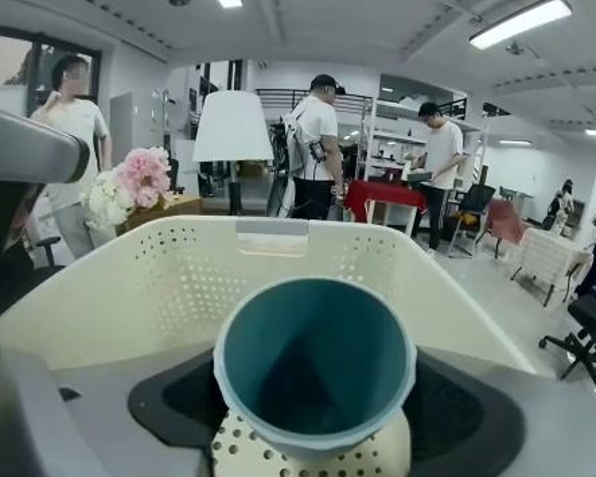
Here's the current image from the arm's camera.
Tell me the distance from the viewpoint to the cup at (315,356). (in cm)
9.9 centimeters
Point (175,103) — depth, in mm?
2613 millimeters
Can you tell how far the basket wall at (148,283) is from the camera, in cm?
17.8 centimeters
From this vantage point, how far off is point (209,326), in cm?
23.3 centimeters
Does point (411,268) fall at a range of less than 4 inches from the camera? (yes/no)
no
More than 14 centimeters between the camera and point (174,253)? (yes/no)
yes
